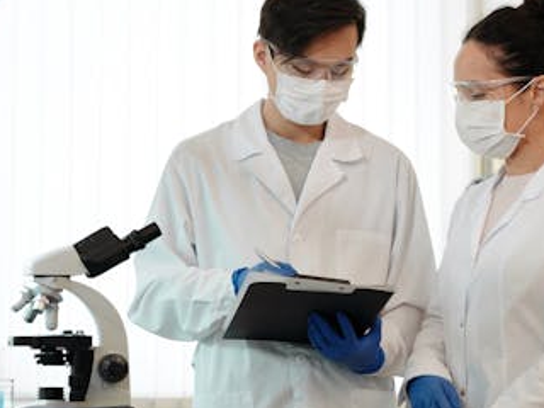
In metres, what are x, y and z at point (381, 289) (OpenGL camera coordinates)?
(0.18, -0.14, -2.29)

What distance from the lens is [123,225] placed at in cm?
449

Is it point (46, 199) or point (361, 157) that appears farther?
point (46, 199)

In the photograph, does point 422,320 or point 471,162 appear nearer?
point 422,320

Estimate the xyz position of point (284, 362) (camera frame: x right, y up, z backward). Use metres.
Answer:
(0.02, -0.29, -2.55)

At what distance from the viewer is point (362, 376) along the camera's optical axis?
2580 millimetres

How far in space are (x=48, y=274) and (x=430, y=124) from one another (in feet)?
8.87

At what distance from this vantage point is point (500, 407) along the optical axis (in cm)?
229

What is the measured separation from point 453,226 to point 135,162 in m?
2.07

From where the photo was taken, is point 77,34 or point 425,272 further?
point 77,34

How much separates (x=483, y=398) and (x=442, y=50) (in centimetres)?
264

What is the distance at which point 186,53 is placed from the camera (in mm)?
4615

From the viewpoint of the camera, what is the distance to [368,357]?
243 cm

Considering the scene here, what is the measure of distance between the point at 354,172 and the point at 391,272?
20 centimetres

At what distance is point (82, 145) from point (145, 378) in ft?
2.54

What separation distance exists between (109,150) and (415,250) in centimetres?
202

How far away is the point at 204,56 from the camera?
4628 millimetres

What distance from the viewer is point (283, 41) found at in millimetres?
2550

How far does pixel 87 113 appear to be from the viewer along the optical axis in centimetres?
451

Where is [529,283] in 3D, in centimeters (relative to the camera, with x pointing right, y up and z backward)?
(44, -13, -238)

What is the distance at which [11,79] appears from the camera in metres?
4.44
